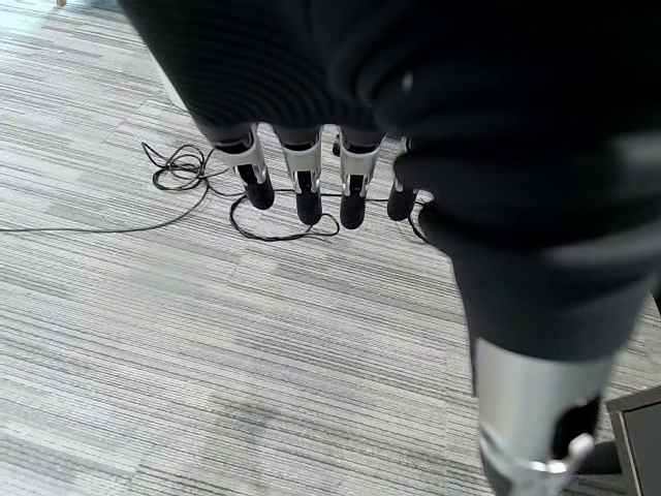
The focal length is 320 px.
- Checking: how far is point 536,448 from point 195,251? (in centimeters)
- about 71.7cm
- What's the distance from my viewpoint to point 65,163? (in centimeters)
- about 80.2cm
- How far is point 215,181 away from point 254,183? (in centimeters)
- about 75.2cm
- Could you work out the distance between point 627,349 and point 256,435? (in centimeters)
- about 79.8cm
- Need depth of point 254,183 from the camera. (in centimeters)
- about 14.9cm
